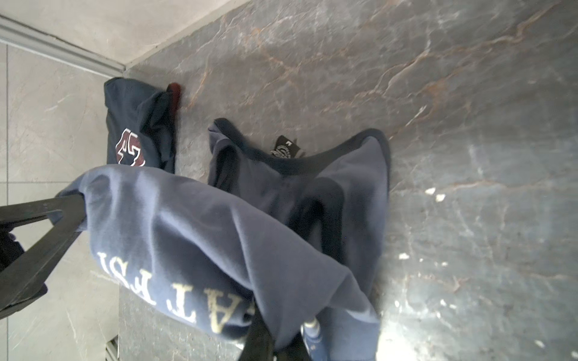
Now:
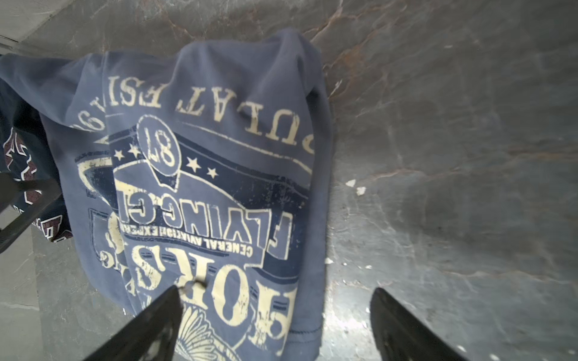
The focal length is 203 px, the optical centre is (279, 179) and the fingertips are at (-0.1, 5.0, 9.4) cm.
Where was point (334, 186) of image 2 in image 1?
[414, 192]
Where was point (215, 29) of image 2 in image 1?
[308, 62]
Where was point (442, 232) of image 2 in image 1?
[521, 237]
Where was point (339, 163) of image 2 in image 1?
[420, 173]
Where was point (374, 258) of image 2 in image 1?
[450, 256]
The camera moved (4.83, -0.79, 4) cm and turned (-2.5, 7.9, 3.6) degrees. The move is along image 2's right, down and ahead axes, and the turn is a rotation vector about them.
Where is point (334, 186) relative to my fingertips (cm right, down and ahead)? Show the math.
Same point in image 1: (414, 192)
Lens distortion: small
Without the rotation = (414, 192) rotated by (2.5, -7.9, -3.6) degrees = (377, 175)
Parallax in x = 377 - 334 = 43 px
Pixels from centre = 377 - 279 = 98 px
Depth = (focal length * move right - pixels from centre * move ahead) / parallax = (203 * 4.83 - 98 * 4) / 43 = (980.49 - 392) / 43 = 588.49 / 43 = 13.7 cm
Right of the camera = (x - centre x) * depth / focal length = (334 - 279) * 13.7 / 203 = 3.7 cm
Down from the camera = (y - centre y) * depth / focal length = (186 - 179) * 13.7 / 203 = 0.5 cm
Offset = (right, down, depth) - fingertips = (3.7, 0.5, 13.7) - (-0.1, 5.0, 9.4) = (3.8, -4.5, 4.3) cm
If I closed now, would that point be between the fingertips? no
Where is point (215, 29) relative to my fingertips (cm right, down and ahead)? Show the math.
Same point in image 1: (308, 62)
Lens distortion: small
Without the rotation = (308, 62) rotated by (2.5, -7.9, -3.6) degrees = (272, 50)
Parallax in x = 272 - 215 = 57 px
Pixels from centre = 272 - 279 = -7 px
Depth = (focal length * move right - pixels from centre * move ahead) / parallax = (203 * 4.83 - (-7) * 4) / 57 = (980.49 - (-28)) / 57 = 1008.49 / 57 = 17.7 cm
Right of the camera ~ -5.6 cm
Down from the camera ~ -12.3 cm
Offset = (right, down, depth) - fingertips = (-5.6, -12.3, 17.7) - (-0.1, 5.0, 9.4) = (-5.5, -17.3, 8.3) cm
If I closed now, would that point be between the fingertips? no
